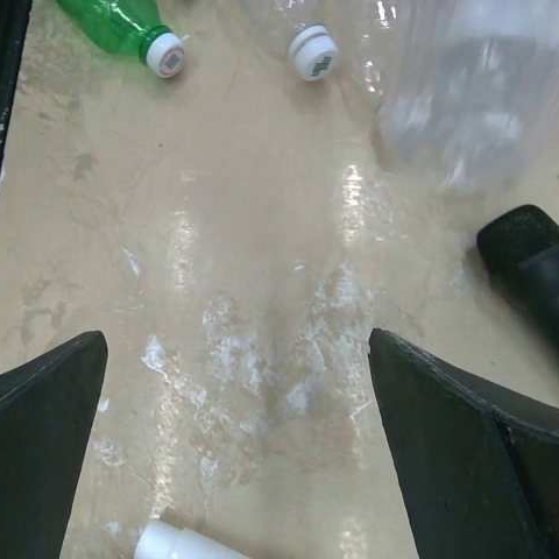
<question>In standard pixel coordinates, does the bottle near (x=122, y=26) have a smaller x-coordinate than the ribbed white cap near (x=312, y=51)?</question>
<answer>Yes.</answer>
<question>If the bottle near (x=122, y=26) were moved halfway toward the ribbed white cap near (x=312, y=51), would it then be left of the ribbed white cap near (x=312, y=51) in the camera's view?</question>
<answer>Yes.</answer>
